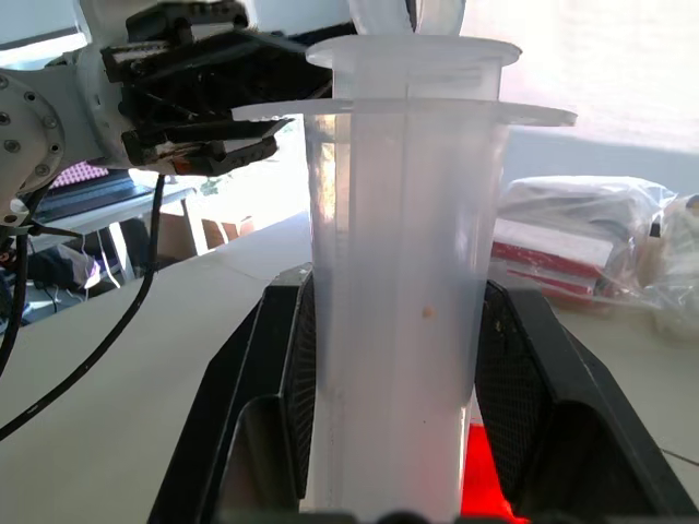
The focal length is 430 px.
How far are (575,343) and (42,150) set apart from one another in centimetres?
22.1

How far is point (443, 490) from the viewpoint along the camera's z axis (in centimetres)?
9.5

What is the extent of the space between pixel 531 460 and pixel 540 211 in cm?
54.1

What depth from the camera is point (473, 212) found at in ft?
0.248

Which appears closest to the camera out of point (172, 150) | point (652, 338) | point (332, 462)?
point (332, 462)

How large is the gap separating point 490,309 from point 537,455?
0.091 feet

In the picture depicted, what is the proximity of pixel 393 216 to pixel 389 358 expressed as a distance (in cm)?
2.7

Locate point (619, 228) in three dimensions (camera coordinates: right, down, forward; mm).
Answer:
(320, -38, 496)

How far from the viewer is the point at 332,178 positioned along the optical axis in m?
0.078

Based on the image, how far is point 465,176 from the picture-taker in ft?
0.240

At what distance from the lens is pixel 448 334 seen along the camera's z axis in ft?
0.264

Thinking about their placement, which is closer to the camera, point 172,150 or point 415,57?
point 415,57

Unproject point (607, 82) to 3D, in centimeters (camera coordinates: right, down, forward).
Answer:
(44.1, -30.0, 71.4)

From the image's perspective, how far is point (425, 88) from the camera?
0.074m

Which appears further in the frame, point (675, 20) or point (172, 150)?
point (675, 20)

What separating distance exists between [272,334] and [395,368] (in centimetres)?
2.6

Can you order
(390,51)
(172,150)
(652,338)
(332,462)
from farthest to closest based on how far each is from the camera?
(652,338), (172,150), (332,462), (390,51)

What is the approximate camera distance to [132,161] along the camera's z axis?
194 mm

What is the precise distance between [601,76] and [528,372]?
83.5 centimetres

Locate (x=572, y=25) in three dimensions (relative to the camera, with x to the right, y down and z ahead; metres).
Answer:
(0.383, -0.396, 0.715)

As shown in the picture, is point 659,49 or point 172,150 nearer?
point 172,150

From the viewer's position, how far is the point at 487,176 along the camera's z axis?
76 mm

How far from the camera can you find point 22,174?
0.618 feet
